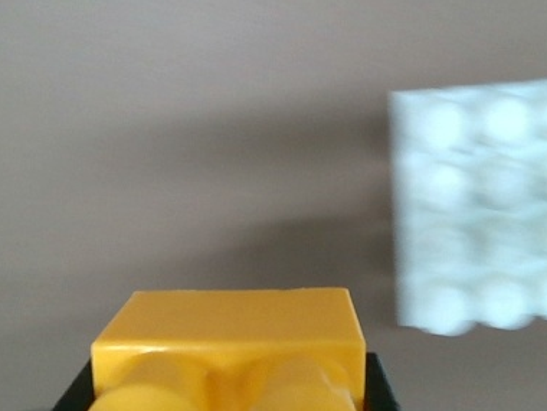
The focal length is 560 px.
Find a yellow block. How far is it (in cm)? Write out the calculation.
Pixel: (243, 381)
Endpoints: (96, 397), (361, 395)
Apparent size = √((361 − 96)² + (397 − 395)²) = 265 px
Physical size ≈ 5.9 cm
Depth = focal length × physical size / apparent size = 560 × 5.9 / 265 = 12.5 cm
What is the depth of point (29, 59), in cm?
26.9
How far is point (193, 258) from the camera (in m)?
0.29
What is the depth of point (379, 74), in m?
0.28
